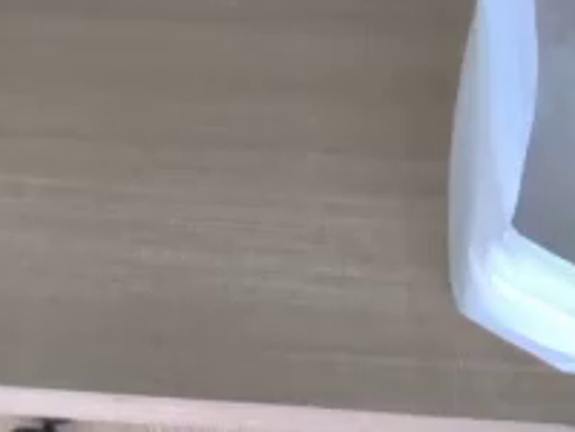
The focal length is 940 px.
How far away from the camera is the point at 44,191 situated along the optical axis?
49.8 cm

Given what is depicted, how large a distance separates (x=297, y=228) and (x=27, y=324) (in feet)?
0.482

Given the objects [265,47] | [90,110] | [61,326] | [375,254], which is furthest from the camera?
[265,47]

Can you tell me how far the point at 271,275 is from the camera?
0.476m

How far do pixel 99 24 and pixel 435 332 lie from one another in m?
0.283

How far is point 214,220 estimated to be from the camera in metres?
0.495

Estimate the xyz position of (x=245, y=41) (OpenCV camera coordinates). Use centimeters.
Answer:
(-2.7, -10.3, 58.7)

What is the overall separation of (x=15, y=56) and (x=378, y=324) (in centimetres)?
27.1

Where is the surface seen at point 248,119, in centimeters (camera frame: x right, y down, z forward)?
(-2.3, -5.3, 54.4)

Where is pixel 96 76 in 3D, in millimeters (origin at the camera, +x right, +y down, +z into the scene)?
(-112, -80, 557)

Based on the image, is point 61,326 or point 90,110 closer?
point 61,326

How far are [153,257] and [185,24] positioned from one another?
0.180 meters

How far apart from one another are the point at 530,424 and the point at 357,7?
29.6cm

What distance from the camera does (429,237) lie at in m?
0.500

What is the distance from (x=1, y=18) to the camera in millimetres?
584

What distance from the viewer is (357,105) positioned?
22.03 inches

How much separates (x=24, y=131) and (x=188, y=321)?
6.16 inches

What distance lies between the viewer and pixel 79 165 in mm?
513

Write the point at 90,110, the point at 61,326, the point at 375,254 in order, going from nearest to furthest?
the point at 61,326 < the point at 375,254 < the point at 90,110

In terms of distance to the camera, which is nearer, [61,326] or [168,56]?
[61,326]

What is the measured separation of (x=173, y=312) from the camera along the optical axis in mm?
456

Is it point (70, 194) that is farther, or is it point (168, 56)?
point (168, 56)

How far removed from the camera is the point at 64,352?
43.6cm
